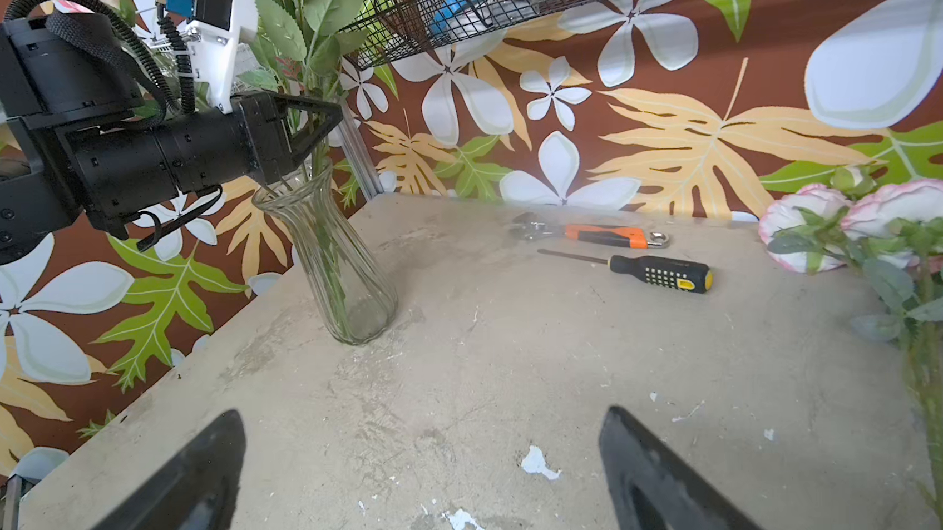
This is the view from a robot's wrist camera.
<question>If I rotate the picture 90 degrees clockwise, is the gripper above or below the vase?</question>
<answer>Below.</answer>
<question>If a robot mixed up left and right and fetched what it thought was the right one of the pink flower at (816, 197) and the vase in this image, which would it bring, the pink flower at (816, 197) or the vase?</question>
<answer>The vase.</answer>
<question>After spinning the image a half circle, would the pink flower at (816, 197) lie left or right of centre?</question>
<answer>Left.</answer>
